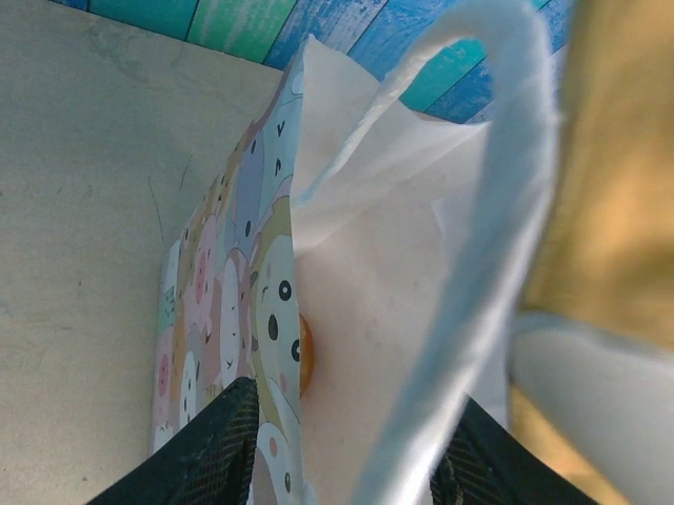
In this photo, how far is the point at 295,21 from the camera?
46.9 centimetres

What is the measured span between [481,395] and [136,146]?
1.157 ft

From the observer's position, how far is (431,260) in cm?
23.8

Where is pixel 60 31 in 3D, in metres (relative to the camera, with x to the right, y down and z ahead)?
(-0.254, -0.203, 0.371)

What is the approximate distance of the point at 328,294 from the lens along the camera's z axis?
32.4cm

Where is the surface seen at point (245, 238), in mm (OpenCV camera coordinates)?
(-33, -5, 147)

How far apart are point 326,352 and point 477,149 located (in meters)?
0.19

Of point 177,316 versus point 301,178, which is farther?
point 177,316

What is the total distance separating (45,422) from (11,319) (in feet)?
0.25

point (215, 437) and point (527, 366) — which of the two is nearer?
point (215, 437)

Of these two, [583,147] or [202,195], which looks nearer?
[583,147]

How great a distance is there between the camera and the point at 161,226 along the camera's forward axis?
1.197 feet

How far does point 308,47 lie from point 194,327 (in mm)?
143

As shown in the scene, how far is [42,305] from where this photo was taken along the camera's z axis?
0.30m

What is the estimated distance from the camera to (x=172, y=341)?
0.27 meters

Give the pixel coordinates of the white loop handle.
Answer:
[506,210]

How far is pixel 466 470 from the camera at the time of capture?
2.76 inches

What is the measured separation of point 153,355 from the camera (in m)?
0.33
